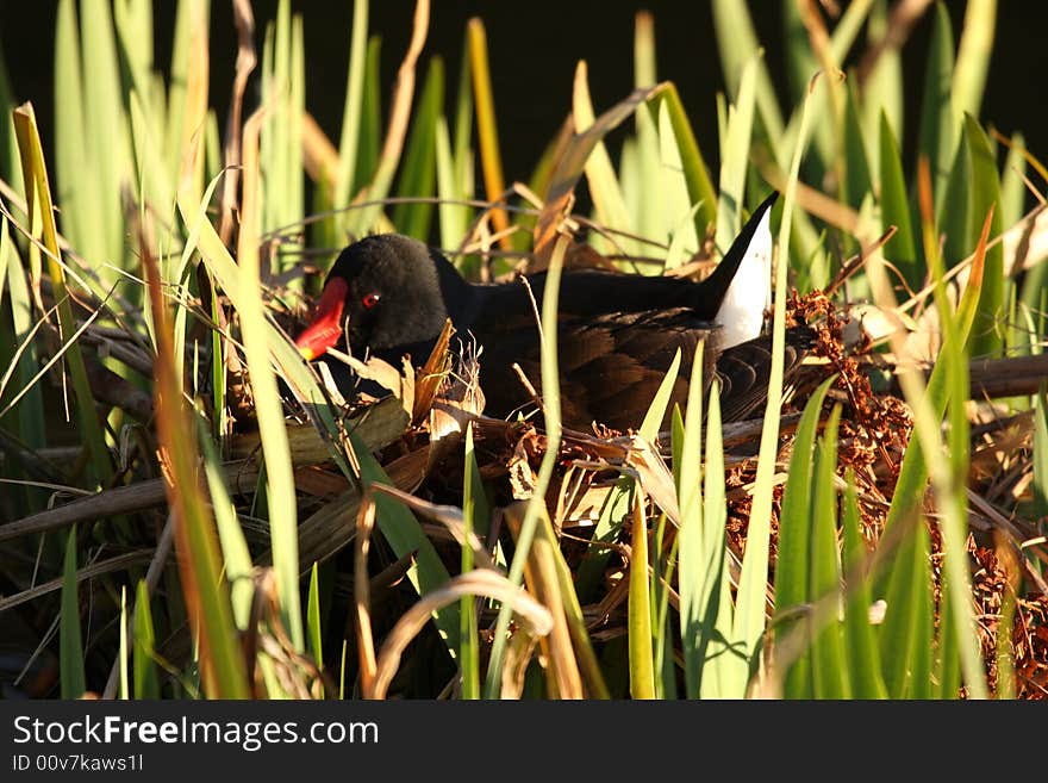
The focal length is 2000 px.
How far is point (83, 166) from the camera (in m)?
1.280
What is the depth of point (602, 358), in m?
1.081
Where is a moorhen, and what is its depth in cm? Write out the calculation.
Pixel: (588, 321)
Endpoints: (317, 310), (806, 342)
Size in pixels = sqrt((806 - 317)^2 + (342 - 310)^2) = 490 px
True size ≈ 27.8 cm
Depth = focal length * true size / size in pixels = 2000 * 27.8 / 490 = 113.5 cm
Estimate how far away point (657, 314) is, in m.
1.118
